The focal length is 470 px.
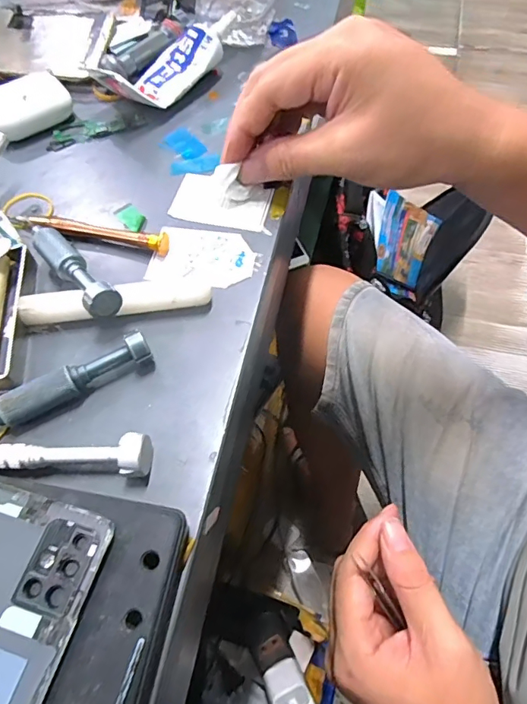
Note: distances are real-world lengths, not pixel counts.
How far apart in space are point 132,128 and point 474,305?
990 millimetres

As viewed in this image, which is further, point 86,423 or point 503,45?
point 503,45

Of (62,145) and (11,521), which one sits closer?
(11,521)

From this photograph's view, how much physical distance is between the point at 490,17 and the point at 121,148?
2016 mm

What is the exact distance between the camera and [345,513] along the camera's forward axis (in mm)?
747

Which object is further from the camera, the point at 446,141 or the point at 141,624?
the point at 446,141

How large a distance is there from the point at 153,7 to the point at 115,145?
0.548 feet

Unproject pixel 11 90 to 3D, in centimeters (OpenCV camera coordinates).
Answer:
(-17.1, -17.7, 32.2)

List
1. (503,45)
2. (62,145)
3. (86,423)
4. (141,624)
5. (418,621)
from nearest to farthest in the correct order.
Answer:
(141,624) → (86,423) → (418,621) → (62,145) → (503,45)

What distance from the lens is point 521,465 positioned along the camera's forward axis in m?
0.416

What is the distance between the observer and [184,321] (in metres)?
0.254

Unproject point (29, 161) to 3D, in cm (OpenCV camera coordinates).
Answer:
(-15.9, -12.9, 32.2)

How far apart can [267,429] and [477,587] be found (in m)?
0.331

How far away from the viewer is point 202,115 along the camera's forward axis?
341mm

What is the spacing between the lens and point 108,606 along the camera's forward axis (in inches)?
6.81

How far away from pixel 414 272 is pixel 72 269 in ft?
2.853

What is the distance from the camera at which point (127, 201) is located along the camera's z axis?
30.1 centimetres

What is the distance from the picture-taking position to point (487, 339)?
3.458 feet

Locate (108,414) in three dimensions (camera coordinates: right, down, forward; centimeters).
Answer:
(-7.4, 3.0, 22.8)

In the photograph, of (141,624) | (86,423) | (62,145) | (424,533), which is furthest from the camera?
(424,533)

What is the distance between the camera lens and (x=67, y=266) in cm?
24.9

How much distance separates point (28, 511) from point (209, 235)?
17.6cm

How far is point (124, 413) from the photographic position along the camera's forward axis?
0.747ft
